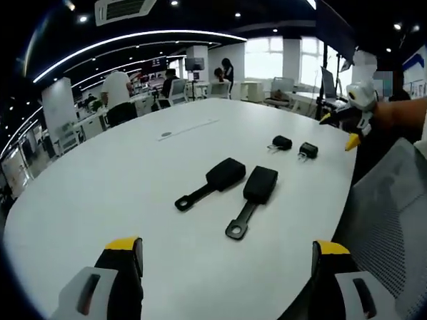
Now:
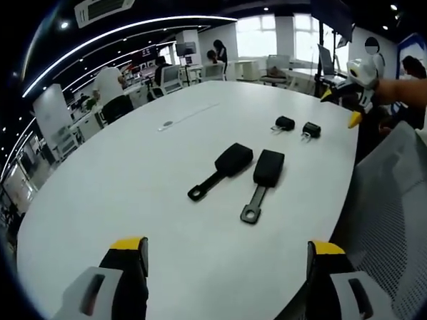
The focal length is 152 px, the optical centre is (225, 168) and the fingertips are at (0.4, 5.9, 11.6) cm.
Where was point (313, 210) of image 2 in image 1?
[304, 229]
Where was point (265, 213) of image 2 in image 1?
[253, 229]
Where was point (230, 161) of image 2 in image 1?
[222, 175]
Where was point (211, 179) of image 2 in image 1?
[200, 191]
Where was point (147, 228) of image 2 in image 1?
[138, 231]
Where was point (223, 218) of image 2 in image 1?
[208, 231]
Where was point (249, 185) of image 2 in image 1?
[239, 200]
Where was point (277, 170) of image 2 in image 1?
[269, 187]
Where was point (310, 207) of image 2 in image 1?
[302, 226]
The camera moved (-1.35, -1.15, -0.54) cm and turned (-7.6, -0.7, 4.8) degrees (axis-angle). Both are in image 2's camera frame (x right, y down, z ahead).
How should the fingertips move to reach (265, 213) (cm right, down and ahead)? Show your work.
In image 1: (253, 229)
Lens distortion: small
Without the rotation = (253, 229) rotated by (7.6, 0.7, -4.8) degrees = (258, 204)
Disparity in y = 204 - 213 = -9 px, too small to triangulate
Depth by eye ~ 23.3 cm
Right of the camera ~ 6.5 cm
Down from the camera ~ 7.3 cm
From the fingertips = (right, down, depth) - fingertips = (6.5, 7.3, 23.3) - (0.4, 5.9, 11.6) = (6.1, 1.4, 11.7) cm
Would the fingertips close on that exact spot? no
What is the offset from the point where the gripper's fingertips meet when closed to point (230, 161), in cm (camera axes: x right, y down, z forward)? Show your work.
In image 1: (222, 175)
Lens distortion: small
Without the rotation = (222, 175) rotated by (7.6, 0.7, -4.8) degrees = (224, 155)
Disparity in x = 224 - 230 = -6 px, too small to triangulate
Depth by eye ~ 29.8 cm
Right of the camera = (x - centre x) * depth / focal length = (230 - 225) * 29.8 / 152 = 1.0 cm
Down from the camera = (y - centre y) * depth / focal length = (161 - 168) * 29.8 / 152 = -1.4 cm
From the fingertips = (right, down, depth) - fingertips = (1.0, -1.4, 29.8) - (0.4, 5.9, 11.6) = (0.6, -7.3, 18.2) cm
Would the fingertips close on that exact spot? no
